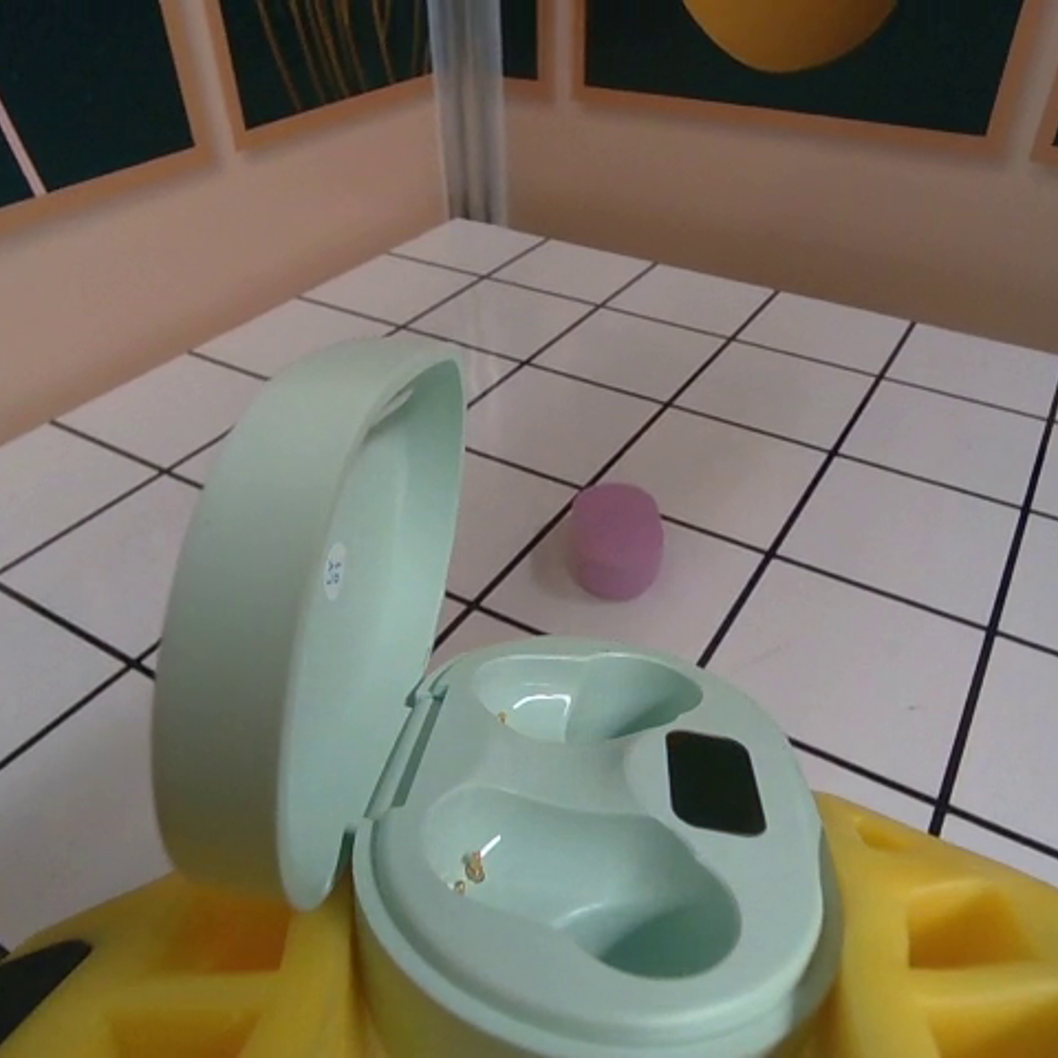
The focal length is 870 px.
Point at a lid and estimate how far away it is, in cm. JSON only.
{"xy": [314, 563], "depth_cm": 5.2}
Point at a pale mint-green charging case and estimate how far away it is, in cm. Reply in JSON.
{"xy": [574, 825], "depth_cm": 7.4}
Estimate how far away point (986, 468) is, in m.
0.467
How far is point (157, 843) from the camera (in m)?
0.292
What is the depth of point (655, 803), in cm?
7.5
